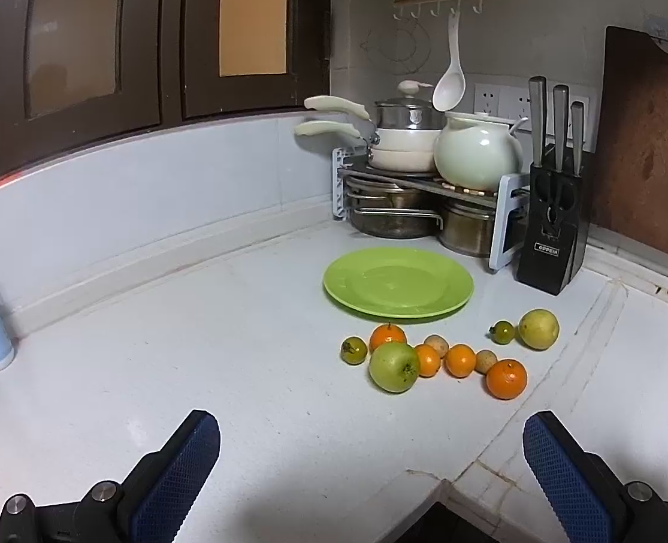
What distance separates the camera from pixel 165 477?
0.237 feet

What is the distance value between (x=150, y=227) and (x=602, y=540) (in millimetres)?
694

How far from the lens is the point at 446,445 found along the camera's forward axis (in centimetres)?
28.7

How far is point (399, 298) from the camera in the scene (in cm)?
52.0

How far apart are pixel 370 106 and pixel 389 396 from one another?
665 mm

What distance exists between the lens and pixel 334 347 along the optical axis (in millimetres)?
428

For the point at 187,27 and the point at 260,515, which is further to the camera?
the point at 187,27

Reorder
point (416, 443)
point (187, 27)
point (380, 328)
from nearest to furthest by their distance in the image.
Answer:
1. point (416, 443)
2. point (380, 328)
3. point (187, 27)

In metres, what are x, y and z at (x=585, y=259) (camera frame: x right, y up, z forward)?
(0.497, 0.035, 0.611)

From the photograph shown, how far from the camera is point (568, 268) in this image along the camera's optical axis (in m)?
0.512

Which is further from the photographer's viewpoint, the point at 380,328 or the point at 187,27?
the point at 187,27

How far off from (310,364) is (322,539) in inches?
8.15

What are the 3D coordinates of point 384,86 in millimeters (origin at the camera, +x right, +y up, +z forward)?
(104, 427, 763)

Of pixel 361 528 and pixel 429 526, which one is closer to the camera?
pixel 361 528

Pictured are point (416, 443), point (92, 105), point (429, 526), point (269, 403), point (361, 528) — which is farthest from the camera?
point (92, 105)

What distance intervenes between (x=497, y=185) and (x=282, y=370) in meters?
0.447

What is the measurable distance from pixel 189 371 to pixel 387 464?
0.816ft

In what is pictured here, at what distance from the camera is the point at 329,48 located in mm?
773

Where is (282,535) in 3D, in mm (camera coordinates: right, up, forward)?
(-43, -190, 218)

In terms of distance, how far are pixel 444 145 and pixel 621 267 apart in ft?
1.363

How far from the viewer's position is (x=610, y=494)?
0.052 meters

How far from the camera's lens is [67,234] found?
503mm

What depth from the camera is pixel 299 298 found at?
0.539 meters
